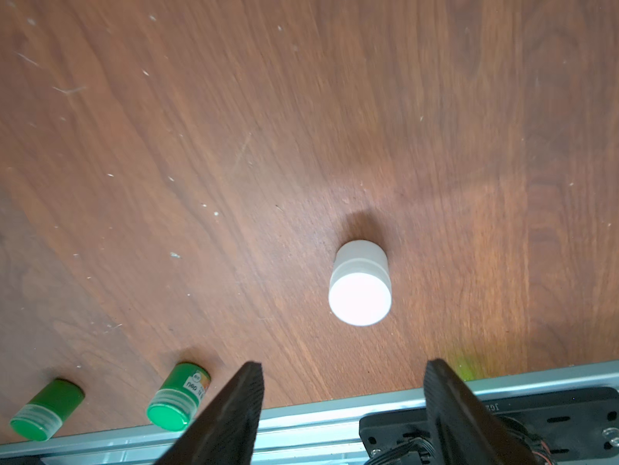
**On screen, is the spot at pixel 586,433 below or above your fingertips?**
below

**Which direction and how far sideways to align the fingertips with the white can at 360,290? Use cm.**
right 0.5

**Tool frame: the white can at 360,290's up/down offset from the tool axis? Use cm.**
up 0.4

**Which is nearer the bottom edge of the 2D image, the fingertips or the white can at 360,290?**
the fingertips

